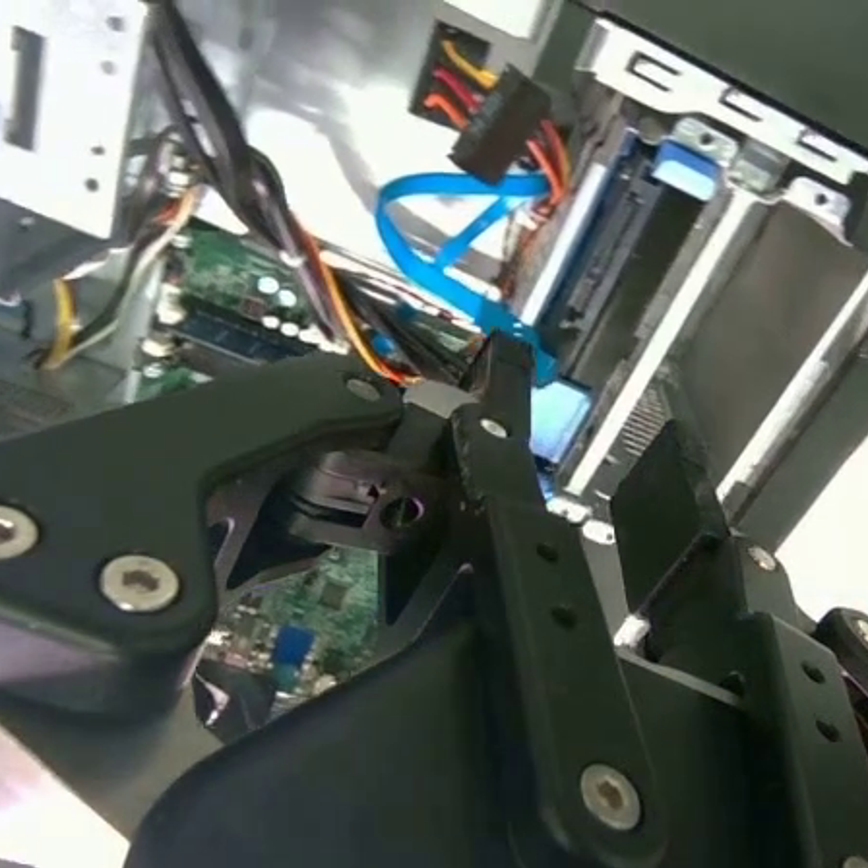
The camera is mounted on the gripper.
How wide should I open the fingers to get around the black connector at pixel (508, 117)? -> The black connector at pixel (508, 117): about 0.5 inches.
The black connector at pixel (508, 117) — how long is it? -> 0.9 inches end to end.
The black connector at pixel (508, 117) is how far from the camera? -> 6.7 inches, roughly.
